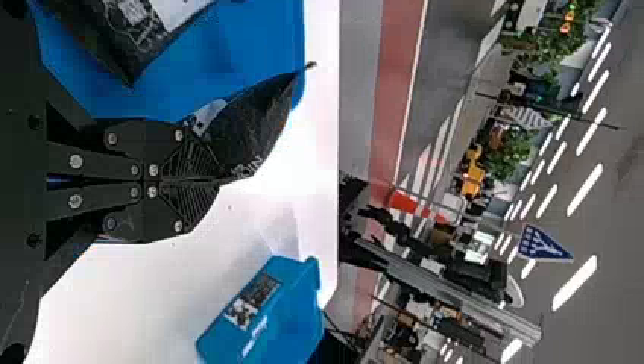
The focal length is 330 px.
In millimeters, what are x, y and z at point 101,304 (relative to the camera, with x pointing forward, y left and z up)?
(316, 215, -120)

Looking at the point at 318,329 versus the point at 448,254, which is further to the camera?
the point at 448,254

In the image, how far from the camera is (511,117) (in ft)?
35.172

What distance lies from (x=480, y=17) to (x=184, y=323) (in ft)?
19.947

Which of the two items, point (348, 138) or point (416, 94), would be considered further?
point (416, 94)

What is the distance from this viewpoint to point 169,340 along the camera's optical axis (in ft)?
1.381

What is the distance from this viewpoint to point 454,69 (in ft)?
16.227

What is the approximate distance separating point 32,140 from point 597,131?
926.2 cm

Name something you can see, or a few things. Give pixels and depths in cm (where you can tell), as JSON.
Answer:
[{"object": "black packet", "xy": [262, 126]}, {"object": "sticker", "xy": [252, 301], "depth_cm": 49.7}]

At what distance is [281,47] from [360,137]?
2.539 m

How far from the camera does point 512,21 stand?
7.630 meters

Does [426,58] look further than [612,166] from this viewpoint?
No

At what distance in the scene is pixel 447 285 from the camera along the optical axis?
1911mm

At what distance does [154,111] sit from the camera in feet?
0.940

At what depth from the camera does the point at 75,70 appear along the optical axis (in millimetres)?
231

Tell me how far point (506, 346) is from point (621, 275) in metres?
3.009

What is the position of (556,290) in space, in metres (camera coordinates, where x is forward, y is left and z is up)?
(5.377, -3.871, -1.819)

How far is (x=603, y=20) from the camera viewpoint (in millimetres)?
9541
